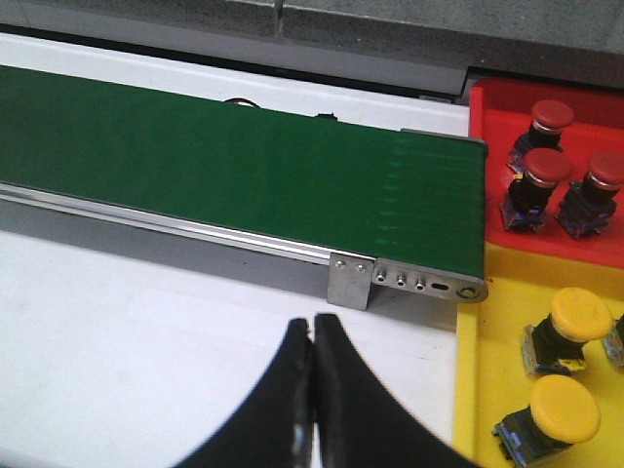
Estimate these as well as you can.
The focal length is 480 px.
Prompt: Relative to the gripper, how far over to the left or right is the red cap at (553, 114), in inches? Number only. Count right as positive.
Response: 8.6

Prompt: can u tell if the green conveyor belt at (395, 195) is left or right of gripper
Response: right

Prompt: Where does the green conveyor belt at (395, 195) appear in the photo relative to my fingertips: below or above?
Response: above

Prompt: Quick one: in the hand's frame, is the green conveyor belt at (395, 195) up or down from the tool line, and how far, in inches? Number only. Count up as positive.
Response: -1.7

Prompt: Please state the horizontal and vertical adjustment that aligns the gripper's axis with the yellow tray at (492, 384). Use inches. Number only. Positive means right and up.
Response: (5.2, -6.5)

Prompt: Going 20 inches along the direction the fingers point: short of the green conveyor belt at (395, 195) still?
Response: no

